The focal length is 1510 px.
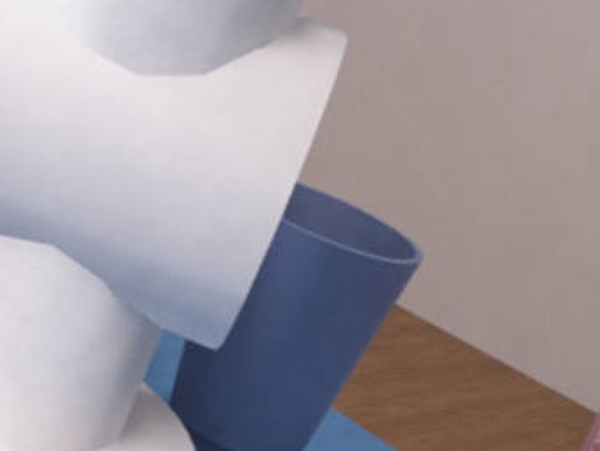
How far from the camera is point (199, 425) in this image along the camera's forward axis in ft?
1.905

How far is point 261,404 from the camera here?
571 mm

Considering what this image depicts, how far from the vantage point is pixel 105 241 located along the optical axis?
0.400m

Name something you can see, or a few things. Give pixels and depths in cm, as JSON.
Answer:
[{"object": "cup", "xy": [296, 328], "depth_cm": 55.9}]

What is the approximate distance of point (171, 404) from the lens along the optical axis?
0.596 meters

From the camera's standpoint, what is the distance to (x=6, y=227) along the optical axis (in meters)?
0.407

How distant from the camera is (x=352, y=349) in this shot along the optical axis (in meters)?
0.574
